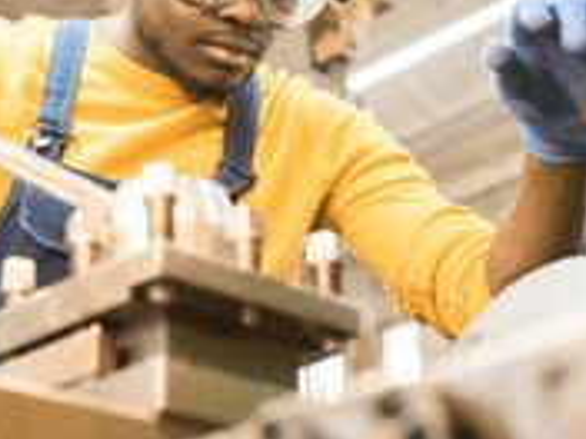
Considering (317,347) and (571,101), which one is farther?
(571,101)

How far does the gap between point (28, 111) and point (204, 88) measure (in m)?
0.22

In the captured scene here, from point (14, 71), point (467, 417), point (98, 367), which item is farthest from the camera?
point (14, 71)

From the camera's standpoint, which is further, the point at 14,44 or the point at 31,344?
the point at 14,44

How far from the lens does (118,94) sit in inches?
77.5

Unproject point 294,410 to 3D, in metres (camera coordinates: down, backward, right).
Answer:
(0.08, -0.68, 0.00)

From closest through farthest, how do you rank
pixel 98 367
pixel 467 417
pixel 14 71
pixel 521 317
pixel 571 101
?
1. pixel 467 417
2. pixel 98 367
3. pixel 521 317
4. pixel 571 101
5. pixel 14 71

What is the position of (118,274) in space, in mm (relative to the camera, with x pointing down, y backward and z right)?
(35, -1008, -110)

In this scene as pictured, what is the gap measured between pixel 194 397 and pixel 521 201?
2.65ft

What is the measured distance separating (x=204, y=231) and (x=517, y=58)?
1.87 ft

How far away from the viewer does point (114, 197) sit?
1.12m

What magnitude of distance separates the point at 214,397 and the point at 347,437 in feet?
1.28

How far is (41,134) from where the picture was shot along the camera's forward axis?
1.87 m

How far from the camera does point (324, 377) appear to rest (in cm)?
131

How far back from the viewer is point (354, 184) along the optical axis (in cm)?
205

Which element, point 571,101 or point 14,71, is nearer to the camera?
point 571,101

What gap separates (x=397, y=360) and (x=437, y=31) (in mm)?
3427

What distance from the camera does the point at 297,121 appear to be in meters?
2.05

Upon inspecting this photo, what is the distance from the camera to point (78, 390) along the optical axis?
106cm

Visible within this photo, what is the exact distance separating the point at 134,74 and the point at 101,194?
859 millimetres

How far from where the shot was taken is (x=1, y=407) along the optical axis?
994 millimetres

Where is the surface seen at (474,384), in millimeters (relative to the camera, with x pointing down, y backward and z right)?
(64, -650, 71)

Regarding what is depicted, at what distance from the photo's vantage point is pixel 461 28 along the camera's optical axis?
4565 mm
